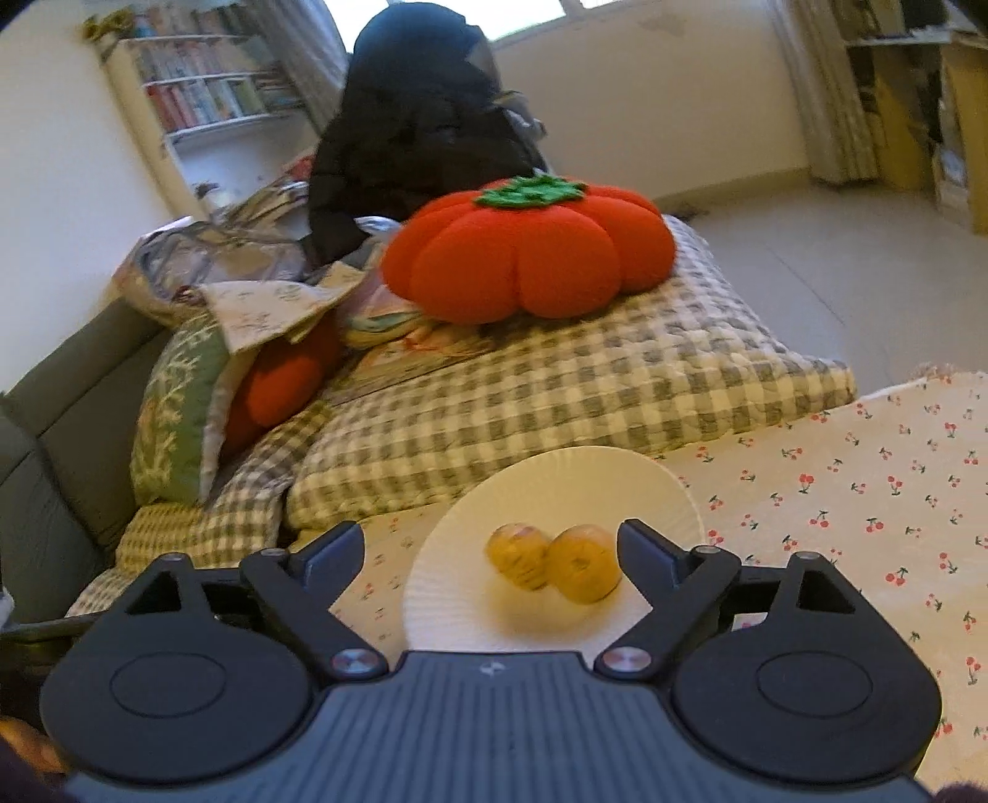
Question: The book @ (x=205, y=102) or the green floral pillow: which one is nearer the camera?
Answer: green floral pillow

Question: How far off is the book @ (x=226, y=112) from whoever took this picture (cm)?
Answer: 132.6

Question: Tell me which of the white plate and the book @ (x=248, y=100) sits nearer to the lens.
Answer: white plate

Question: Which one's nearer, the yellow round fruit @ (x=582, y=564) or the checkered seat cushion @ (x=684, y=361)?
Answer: yellow round fruit

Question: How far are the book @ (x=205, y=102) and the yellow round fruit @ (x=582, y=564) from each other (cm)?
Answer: 202.3

